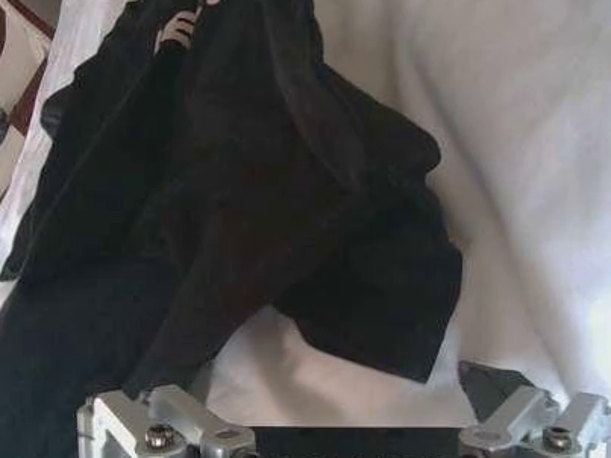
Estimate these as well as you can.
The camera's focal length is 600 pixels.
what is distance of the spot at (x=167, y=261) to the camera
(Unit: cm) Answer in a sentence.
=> Looking through the camera, the spot at (x=167, y=261) is about 35.4 centimeters away.
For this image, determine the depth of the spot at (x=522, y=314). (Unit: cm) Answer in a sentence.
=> Relative to the camera, the spot at (x=522, y=314) sits at a depth of 20.1 centimeters.
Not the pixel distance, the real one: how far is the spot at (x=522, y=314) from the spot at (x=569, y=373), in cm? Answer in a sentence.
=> Measured in 3D, the distance from the spot at (x=522, y=314) to the spot at (x=569, y=373) is 2.5 centimeters.
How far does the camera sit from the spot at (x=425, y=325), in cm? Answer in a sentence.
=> The camera sees the spot at (x=425, y=325) at a depth of 22.0 centimeters.
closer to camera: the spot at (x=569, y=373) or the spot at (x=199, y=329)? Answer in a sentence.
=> Of the spot at (x=569, y=373) and the spot at (x=199, y=329), nearest the camera position is the spot at (x=569, y=373).
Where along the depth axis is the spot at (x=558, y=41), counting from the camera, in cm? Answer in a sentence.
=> The spot at (x=558, y=41) has a depth from the camera of 22.1 centimeters.
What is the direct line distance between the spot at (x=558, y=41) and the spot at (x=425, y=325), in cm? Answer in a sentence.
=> The vector from the spot at (x=558, y=41) to the spot at (x=425, y=325) has a length of 11.7 centimeters.
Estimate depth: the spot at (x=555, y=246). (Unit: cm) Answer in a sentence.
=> From where the picture was taken, the spot at (x=555, y=246) is about 19.8 centimeters away.
